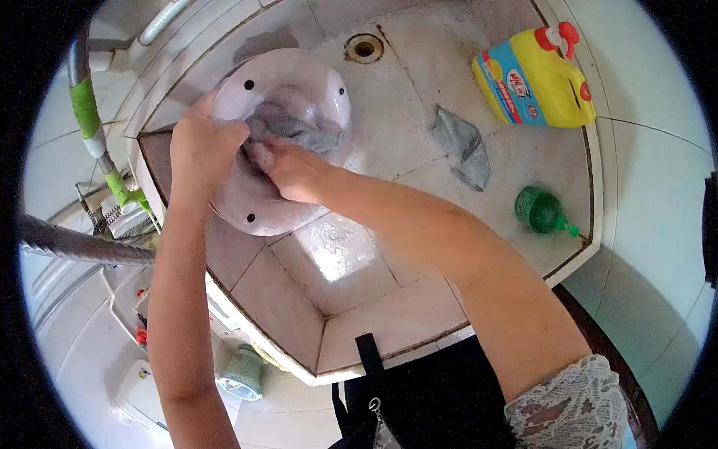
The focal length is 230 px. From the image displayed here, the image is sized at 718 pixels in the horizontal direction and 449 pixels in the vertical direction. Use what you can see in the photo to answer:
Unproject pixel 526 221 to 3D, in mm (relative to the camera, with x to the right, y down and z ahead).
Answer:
(327, -20, 403)

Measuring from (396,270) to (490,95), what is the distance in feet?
1.309

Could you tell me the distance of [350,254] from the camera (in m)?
0.460

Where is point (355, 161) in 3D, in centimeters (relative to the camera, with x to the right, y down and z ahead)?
(-2.9, -12.6, 40.3)

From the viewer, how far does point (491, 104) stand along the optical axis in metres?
0.345

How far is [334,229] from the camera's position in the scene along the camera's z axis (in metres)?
0.441

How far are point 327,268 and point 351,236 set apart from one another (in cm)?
9.1

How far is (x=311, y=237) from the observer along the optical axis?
0.448 meters

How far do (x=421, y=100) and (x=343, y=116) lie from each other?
151mm

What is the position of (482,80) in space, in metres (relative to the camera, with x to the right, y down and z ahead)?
(0.203, -0.274, 0.316)

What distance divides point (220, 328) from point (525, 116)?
172.9 centimetres

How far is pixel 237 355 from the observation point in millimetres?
1093

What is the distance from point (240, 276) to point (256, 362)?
3.706 feet

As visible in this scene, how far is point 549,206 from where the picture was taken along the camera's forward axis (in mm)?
352

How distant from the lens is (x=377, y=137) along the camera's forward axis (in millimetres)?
385

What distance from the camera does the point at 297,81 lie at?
0.235 m

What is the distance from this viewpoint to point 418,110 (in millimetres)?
364
